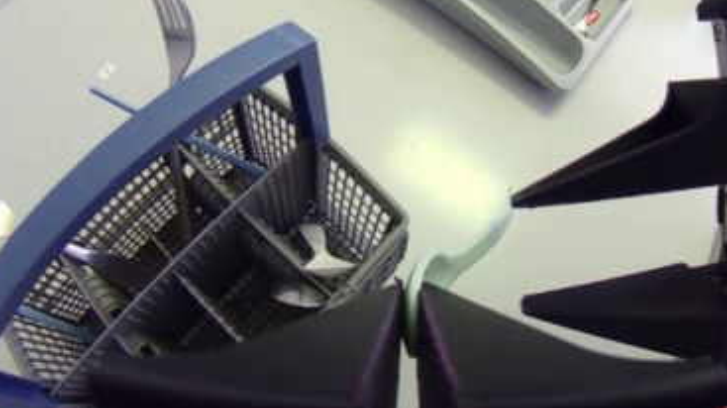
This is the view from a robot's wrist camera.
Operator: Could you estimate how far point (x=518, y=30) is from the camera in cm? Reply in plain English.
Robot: 46.1cm from the camera.
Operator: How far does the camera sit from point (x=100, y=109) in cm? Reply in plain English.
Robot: 37.8cm from the camera.
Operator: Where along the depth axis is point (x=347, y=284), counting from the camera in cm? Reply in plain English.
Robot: 22.4cm.
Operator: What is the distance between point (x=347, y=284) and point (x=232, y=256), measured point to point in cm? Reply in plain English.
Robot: It comes to 8.9cm.
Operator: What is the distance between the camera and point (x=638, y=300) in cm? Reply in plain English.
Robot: The depth is 13.4cm.
